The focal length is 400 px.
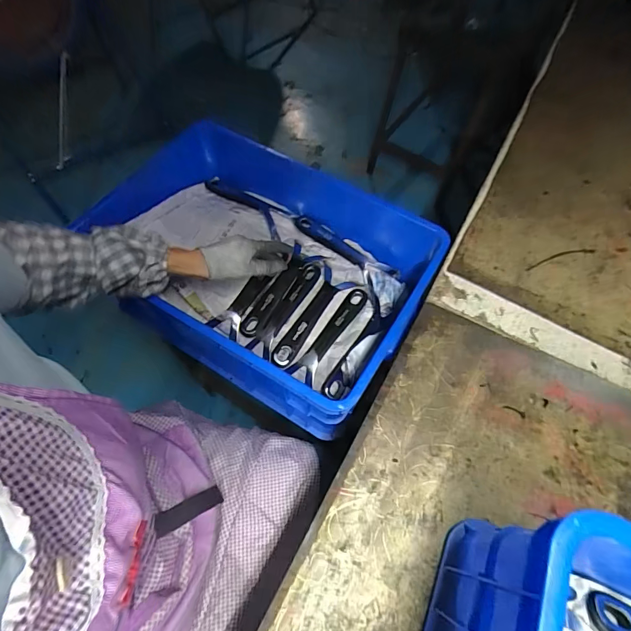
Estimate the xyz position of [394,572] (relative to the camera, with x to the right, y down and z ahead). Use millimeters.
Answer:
(78, 255, 396)

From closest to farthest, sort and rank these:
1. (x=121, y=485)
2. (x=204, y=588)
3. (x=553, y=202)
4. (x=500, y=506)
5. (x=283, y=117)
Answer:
(x=121, y=485) < (x=500, y=506) < (x=204, y=588) < (x=553, y=202) < (x=283, y=117)

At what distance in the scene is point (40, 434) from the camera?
0.250 m

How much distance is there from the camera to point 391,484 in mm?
434

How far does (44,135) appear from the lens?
1.362 metres

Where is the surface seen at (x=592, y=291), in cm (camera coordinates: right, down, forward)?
(38.4, -3.3, 55.3)

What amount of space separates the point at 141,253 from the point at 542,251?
556 mm

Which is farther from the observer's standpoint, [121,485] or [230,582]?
[230,582]

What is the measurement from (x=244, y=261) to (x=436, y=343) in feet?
0.925

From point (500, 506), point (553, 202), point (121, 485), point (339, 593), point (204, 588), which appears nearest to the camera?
point (121, 485)

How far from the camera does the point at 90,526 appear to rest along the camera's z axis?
26.5cm

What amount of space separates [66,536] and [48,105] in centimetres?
152.8

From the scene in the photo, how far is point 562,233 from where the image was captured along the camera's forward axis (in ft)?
1.988

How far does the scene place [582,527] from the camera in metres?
0.234

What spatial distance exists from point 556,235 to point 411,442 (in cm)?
39.8

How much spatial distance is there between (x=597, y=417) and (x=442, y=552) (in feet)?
0.814

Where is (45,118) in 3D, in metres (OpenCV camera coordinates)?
(-0.904, -0.658, 1.336)

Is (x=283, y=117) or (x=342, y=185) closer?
(x=342, y=185)

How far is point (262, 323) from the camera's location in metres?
0.677

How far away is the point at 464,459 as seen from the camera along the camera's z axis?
44.8cm

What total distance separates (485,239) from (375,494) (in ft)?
1.287

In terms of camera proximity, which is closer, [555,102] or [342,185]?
[342,185]

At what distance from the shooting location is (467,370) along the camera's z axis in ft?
1.631
